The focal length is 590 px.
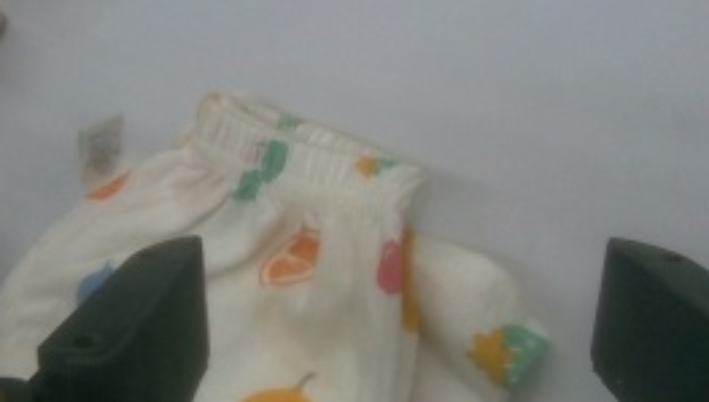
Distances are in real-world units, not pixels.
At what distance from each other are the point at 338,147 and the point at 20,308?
0.120 meters

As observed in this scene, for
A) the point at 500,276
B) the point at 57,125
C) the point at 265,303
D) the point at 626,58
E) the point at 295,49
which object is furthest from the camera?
the point at 57,125

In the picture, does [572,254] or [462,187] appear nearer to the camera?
[572,254]

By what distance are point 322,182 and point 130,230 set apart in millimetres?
71

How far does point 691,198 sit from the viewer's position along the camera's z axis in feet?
0.573

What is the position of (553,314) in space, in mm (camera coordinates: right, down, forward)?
(57, 33, 167)

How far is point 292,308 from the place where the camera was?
175 millimetres

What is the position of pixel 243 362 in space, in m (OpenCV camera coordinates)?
(-0.034, 0.050, 0.177)

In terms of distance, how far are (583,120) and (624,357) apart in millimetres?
128

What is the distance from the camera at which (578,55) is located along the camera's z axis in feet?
0.705

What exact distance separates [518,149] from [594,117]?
1.06 inches

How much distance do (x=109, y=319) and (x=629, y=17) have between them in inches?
8.33

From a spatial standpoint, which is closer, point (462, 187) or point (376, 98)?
point (462, 187)

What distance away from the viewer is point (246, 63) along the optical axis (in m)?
0.265

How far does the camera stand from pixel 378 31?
0.251m

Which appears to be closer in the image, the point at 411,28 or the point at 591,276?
the point at 591,276

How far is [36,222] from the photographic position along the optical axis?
0.249 m

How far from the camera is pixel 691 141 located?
18.5 centimetres

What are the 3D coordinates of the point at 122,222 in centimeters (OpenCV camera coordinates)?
(-8.1, 0.8, 20.2)

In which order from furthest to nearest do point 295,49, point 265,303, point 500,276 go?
1. point 295,49
2. point 265,303
3. point 500,276

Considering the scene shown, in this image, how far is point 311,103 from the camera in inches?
9.45

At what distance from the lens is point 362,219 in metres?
0.165

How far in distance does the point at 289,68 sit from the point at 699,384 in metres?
0.211
